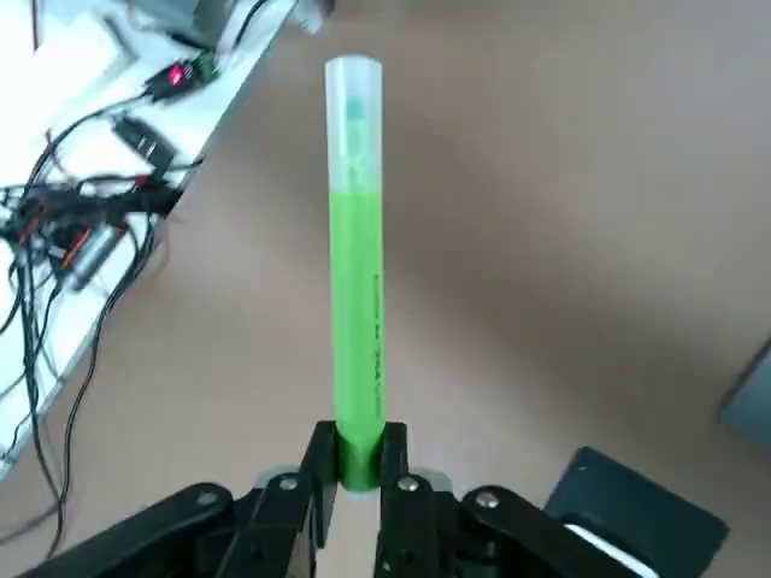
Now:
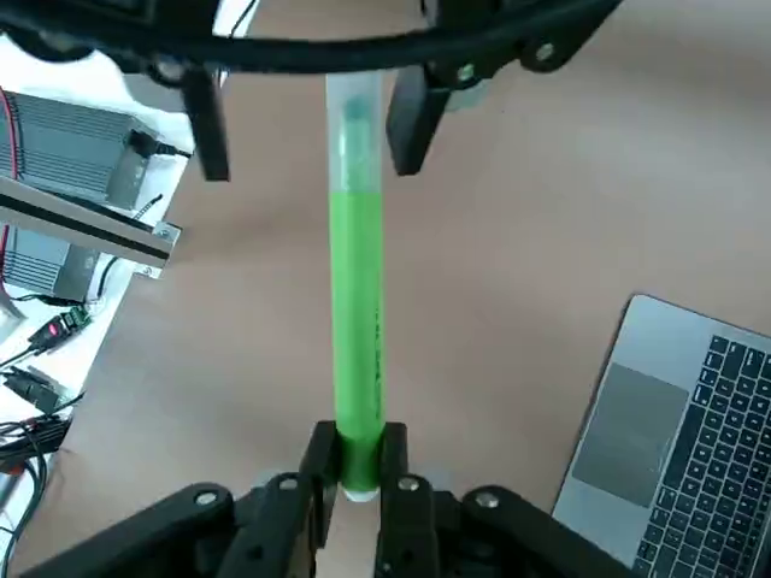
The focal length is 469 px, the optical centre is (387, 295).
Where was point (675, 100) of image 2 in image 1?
out of view
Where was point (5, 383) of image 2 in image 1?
[112, 129]
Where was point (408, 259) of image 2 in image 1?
[637, 66]
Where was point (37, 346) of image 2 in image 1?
[154, 92]
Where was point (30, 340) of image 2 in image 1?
[146, 83]
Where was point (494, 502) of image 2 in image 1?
on the gripper
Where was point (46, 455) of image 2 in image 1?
[153, 219]
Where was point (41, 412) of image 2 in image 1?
[151, 169]
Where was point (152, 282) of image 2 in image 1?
[304, 36]
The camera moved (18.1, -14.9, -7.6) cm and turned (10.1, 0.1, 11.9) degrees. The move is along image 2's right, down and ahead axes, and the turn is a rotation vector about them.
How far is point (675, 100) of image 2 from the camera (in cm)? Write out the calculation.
Same point in image 1: out of view, so can't triangulate
Depth by eye ~ 55.8 cm
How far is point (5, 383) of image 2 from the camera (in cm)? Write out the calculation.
Same point in image 1: (112, 129)
Lens distortion: small
Corrected for the turn = (112, 129) rotated by (-10.1, -0.1, -11.9) degrees = (101, 274)
Shift in y = 274 - 383 = -109 px
Pixels from centre = 274 - 295 = -21 px
Depth = (focal length * move down - pixels from centre * move ahead) / shift = (469 * (-14.9) - (-21) * (-7.6)) / (-109) = (-6988.1 - 159.6) / (-109) = -7147.7 / (-109) = 65.6 cm
